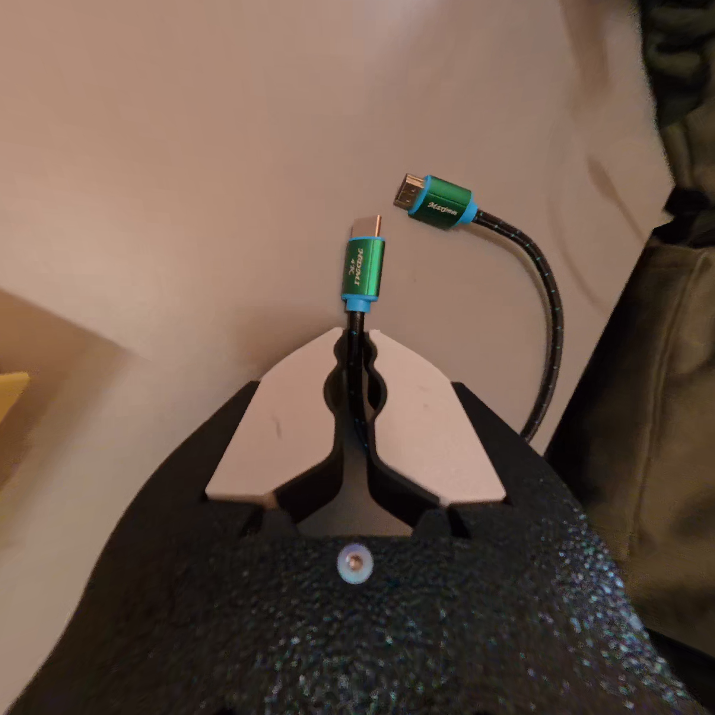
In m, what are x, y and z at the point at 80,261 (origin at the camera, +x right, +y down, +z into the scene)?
(-0.094, -0.033, 0.101)

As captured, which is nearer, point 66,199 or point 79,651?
point 79,651

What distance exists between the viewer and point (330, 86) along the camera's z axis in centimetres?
13.2

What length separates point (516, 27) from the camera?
0.176 m

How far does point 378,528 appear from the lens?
0.167 metres

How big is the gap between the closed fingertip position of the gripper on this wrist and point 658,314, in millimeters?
271

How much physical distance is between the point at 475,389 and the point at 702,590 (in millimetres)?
206

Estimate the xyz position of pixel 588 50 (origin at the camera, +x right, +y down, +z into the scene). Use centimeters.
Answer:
(15.9, -21.1, 20.7)

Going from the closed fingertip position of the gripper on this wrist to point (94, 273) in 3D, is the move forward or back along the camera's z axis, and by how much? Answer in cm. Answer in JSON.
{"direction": "back", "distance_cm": 4.0}

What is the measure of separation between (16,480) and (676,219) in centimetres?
52.2

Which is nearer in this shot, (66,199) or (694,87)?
(66,199)

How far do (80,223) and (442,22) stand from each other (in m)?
0.194

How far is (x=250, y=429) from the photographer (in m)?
0.078

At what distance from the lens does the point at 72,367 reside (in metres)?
0.103

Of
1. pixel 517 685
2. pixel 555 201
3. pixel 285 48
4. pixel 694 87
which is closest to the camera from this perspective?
pixel 517 685

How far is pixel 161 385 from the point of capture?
11.6cm

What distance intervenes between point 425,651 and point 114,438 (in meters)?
0.121

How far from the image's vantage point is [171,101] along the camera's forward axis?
108mm

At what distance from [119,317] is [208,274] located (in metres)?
0.034

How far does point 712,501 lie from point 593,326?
0.137 meters

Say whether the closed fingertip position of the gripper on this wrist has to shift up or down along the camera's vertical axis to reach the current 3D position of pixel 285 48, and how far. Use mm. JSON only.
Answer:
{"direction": "up", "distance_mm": 116}

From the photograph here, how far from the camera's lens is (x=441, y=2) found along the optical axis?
152mm

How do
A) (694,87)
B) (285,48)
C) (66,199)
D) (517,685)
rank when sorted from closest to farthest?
1. (517,685)
2. (66,199)
3. (285,48)
4. (694,87)

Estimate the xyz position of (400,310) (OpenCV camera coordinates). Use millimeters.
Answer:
(23, -25, 160)

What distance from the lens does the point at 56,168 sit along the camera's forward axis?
97mm

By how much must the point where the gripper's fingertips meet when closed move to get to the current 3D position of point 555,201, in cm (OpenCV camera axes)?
(13.7, -9.7, 6.4)

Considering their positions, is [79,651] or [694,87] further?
[694,87]
